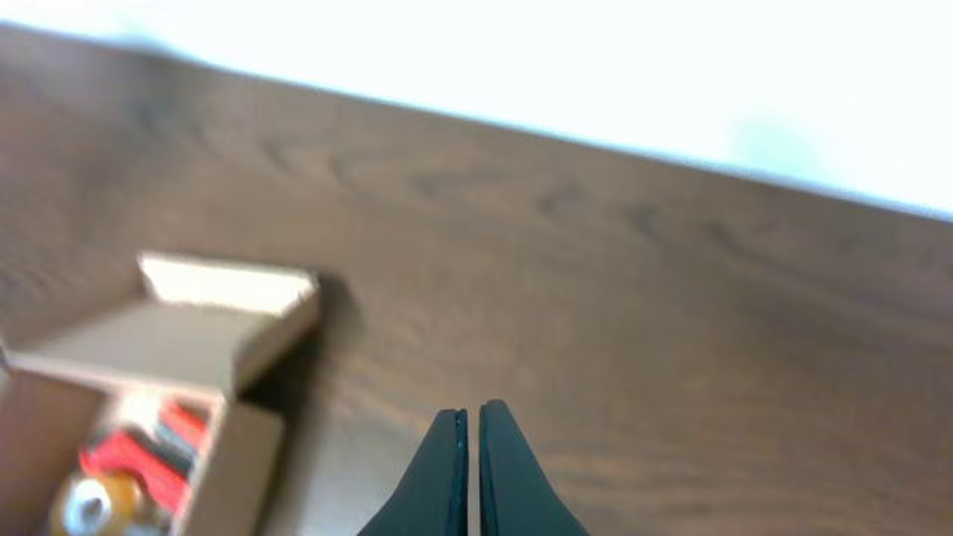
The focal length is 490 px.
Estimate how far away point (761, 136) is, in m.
0.442
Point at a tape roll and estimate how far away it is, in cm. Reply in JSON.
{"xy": [100, 501], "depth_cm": 39.7}
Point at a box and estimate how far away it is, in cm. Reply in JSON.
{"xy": [176, 334], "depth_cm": 43.2}
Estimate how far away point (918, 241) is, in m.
0.447
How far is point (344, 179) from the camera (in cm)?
53.8
